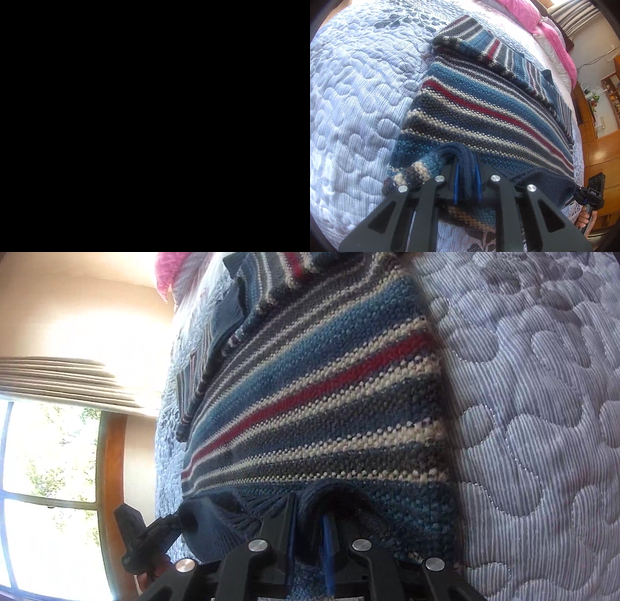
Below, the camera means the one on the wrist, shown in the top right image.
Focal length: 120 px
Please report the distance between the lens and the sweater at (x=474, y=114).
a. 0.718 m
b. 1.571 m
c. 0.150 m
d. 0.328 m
c.
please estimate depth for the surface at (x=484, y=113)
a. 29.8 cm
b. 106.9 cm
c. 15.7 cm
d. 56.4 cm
c.
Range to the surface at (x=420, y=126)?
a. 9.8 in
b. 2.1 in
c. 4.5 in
c.
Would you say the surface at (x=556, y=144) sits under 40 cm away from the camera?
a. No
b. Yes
b.
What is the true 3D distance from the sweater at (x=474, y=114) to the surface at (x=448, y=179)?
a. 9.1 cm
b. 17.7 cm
a.
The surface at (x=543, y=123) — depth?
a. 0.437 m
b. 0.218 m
b.
